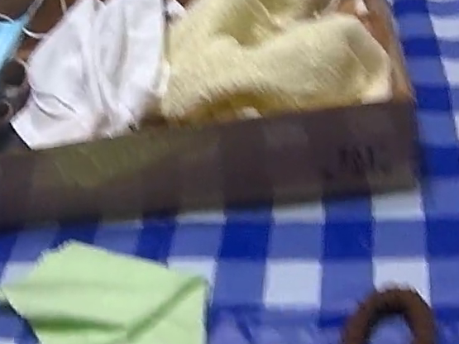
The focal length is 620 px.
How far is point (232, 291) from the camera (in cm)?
31.6
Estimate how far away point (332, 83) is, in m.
0.316
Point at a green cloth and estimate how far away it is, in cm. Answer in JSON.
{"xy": [112, 321], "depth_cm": 31.0}
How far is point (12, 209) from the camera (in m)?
0.382
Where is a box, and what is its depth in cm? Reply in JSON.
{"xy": [346, 150], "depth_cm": 30.7}
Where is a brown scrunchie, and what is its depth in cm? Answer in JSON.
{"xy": [387, 303], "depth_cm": 27.1}
